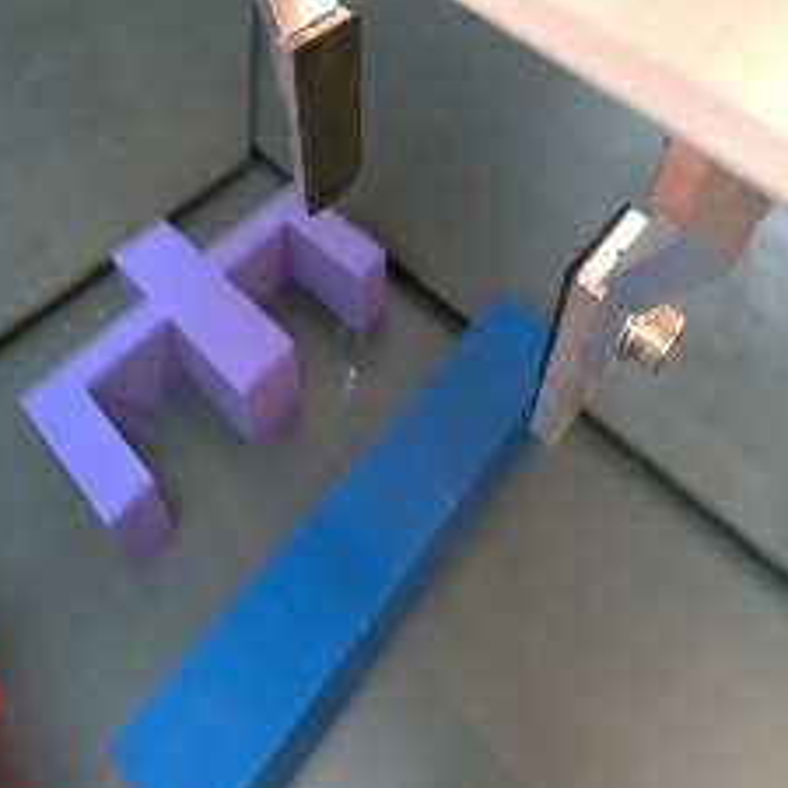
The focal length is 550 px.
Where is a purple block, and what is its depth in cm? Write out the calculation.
Position in the image: (197, 316)
Endpoints: (120, 276), (275, 422)
Size in pixels = sqrt((275 - 120)**2 + (422 - 276)**2) = 213 px
Real size ~ 9.9 cm
Distance from the camera = focal length * real size / size in pixels = 550 * 9.9 / 213 = 25.6 cm
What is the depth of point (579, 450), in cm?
25.5
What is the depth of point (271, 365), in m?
0.24
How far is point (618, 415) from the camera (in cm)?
25.0
